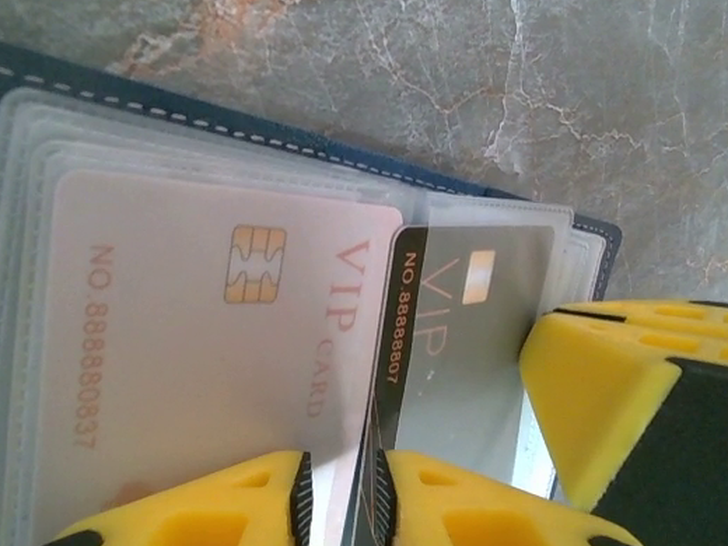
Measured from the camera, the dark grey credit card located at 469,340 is 11.9 centimeters away.
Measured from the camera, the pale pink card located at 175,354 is 7.6 centimeters away.
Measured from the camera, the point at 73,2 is 6.7 centimeters away.
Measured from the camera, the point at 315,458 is 9.8 centimeters away.
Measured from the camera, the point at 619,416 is 10.1 centimeters away.
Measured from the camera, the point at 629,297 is 17.4 centimeters away.
